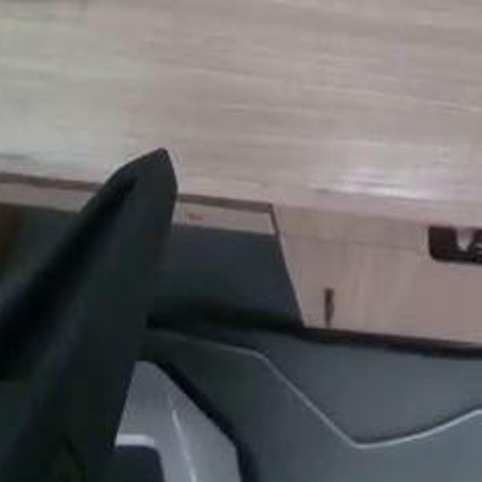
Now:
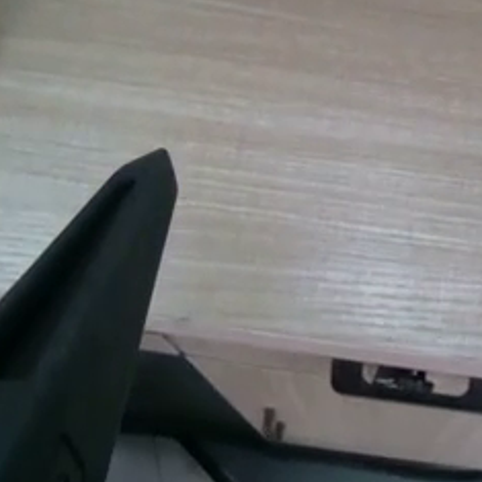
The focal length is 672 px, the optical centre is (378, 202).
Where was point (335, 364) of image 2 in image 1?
[431, 231]
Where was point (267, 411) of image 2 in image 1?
[328, 292]
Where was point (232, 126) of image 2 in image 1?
[343, 16]
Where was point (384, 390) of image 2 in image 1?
[479, 256]
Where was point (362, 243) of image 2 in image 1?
[472, 122]
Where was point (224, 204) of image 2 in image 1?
[345, 89]
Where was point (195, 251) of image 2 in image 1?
[325, 131]
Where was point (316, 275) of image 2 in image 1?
[435, 152]
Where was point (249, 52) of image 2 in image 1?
out of view
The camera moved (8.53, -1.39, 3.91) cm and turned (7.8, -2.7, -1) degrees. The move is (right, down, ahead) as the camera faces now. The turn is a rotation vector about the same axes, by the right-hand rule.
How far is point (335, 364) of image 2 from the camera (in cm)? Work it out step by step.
Same point in image 1: (431, 231)
Lens distortion: small
With the camera's turn undone = (431, 231) rotated by (-7.8, 2.7, 1) degrees = (463, 325)
Disparity in x = 463 - 335 = 128 px
Pixels from centre = 463 - 378 = 85 px
Depth = (focal length · move right - pixels from centre · move ahead) / disparity = (672 · 8.53 - 85 · 3.91) / 128 = (5732.16 - 332.35) / 128 = 5399.81 / 128 = 42.2 cm
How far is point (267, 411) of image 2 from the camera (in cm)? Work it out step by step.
Same point in image 1: (328, 292)
Lens distortion: small
With the camera's turn undone = (328, 292) rotated by (-7.8, 2.7, 1) degrees = (356, 386)
Disparity in x = 356 - 267 = 89 px
Pixels from centre = 356 - 378 = -22 px
Depth = (focal length · move right - pixels from centre · move ahead) / disparity = (672 · 8.53 - (-22) · 3.91) / 89 = (5732.16 - (-86.02)) / 89 = 5818.18 / 89 = 65.4 cm
